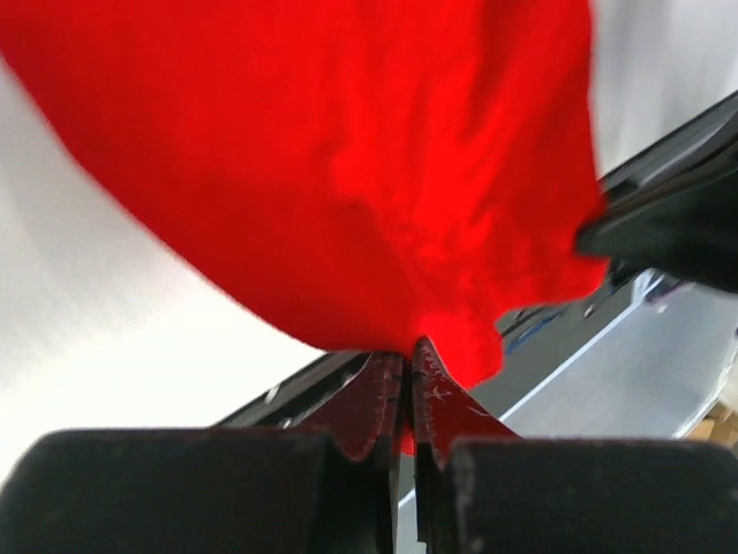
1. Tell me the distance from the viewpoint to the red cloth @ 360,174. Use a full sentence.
The range from the camera to the red cloth @ 360,174 is 203 millimeters.
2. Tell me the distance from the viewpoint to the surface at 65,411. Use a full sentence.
The range from the camera to the surface at 65,411 is 178 millimeters.
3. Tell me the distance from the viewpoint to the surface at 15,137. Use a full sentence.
The range from the camera to the surface at 15,137 is 140 millimeters.
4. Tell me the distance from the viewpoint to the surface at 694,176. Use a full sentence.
The range from the camera to the surface at 694,176 is 211 millimeters.
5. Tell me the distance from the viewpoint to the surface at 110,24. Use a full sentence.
The range from the camera to the surface at 110,24 is 140 millimeters.
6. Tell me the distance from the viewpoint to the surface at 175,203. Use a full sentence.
The range from the camera to the surface at 175,203 is 170 millimeters.
